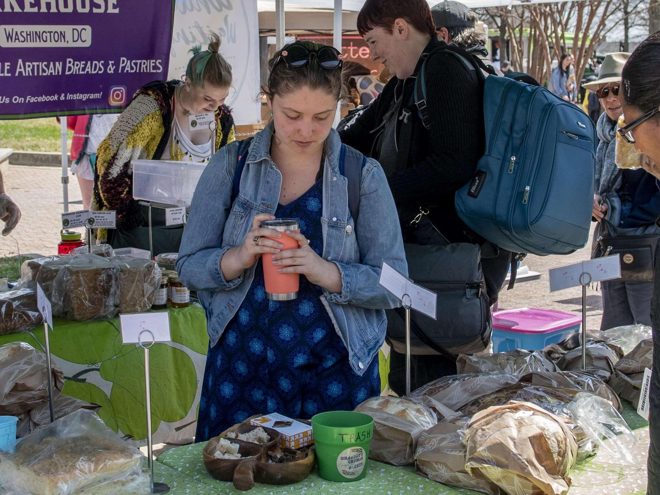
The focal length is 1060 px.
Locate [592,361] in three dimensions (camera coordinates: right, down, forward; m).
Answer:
(0.75, 0.32, 3.08)

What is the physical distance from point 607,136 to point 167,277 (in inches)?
87.0

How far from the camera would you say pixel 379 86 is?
41.1ft

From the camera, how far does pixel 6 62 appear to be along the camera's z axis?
5.23 metres

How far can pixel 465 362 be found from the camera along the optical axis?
307 cm

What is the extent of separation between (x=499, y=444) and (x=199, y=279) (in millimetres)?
962

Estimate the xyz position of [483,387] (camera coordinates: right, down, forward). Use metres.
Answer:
(0.39, 0.35, 2.73)

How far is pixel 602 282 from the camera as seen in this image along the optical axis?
13.3ft

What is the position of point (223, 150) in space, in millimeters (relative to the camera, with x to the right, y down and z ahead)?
(-294, -268, 2900)

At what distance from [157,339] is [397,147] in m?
1.78

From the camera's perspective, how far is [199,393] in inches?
166

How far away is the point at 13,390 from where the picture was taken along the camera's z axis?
2.55 meters

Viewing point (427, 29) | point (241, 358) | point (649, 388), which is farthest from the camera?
point (427, 29)

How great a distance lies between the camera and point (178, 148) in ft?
16.1

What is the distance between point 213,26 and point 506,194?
5892mm

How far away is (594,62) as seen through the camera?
16.7 meters

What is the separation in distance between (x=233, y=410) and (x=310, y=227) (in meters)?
0.53

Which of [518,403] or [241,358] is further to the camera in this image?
[241,358]

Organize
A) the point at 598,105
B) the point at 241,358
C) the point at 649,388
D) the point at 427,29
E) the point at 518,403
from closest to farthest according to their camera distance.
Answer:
the point at 649,388, the point at 518,403, the point at 241,358, the point at 427,29, the point at 598,105

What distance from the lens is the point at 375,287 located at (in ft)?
9.15

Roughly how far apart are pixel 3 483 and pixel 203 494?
406mm

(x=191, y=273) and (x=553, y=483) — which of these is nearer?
(x=553, y=483)
